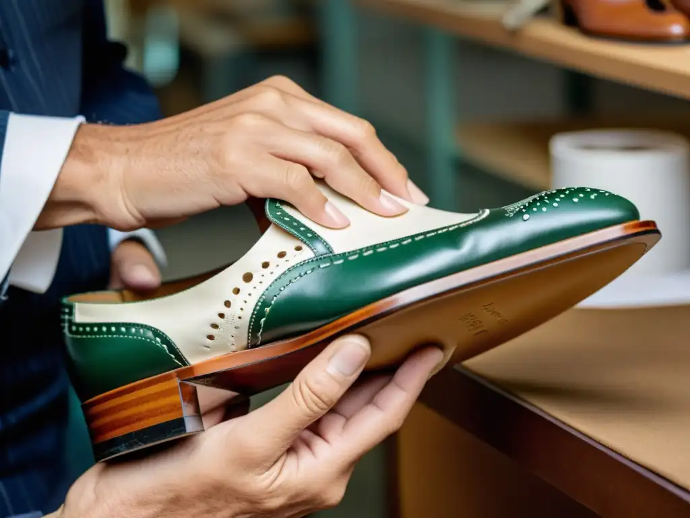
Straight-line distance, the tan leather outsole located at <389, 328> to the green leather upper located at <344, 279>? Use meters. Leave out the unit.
0.036
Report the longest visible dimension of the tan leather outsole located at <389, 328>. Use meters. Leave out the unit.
0.282
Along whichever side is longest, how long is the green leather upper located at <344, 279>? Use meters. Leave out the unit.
0.273
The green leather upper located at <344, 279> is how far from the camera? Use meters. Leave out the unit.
0.647
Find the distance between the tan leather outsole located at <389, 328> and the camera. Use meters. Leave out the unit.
0.628
